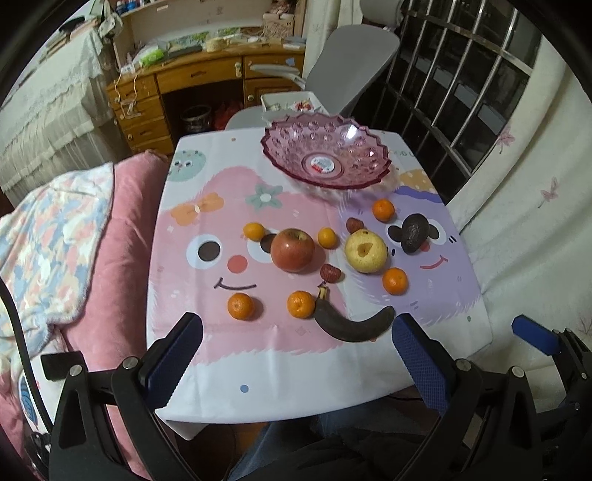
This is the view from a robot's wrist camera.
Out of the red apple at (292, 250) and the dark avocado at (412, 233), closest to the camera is the red apple.
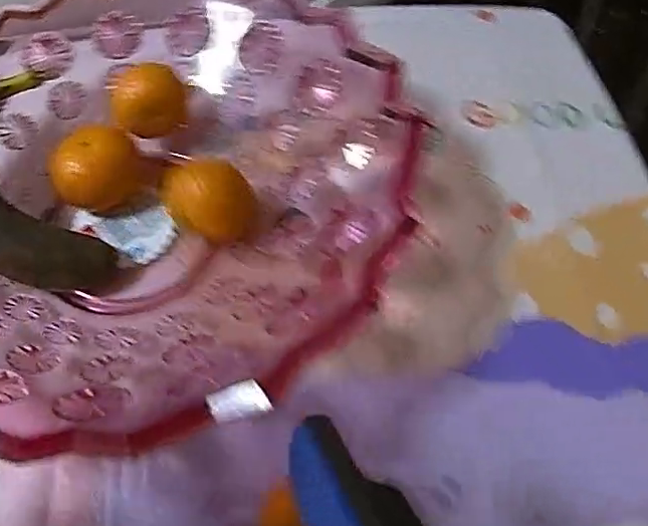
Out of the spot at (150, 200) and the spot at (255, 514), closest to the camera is the spot at (255, 514).
